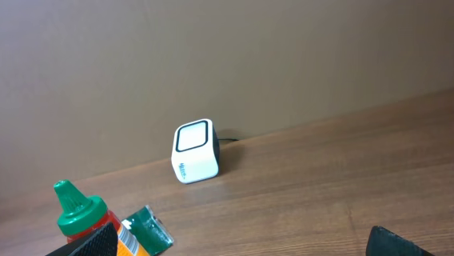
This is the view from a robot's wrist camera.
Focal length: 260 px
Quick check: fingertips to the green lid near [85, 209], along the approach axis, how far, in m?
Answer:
~0.101 metres
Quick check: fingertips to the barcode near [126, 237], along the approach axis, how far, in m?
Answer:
~0.110 metres
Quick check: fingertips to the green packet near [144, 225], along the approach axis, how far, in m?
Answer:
~0.266 metres
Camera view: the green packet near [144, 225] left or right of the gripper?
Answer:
Left
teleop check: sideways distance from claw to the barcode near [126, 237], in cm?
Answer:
Left 10.9 centimetres
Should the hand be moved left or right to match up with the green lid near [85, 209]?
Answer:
Left
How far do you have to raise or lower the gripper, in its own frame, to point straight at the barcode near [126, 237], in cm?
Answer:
Down 10.9 centimetres
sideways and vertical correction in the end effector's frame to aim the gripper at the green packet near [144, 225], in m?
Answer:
Left 0.167 metres, down 0.235 metres
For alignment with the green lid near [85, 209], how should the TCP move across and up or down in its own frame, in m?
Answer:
Left 0.132 metres, down 0.069 metres
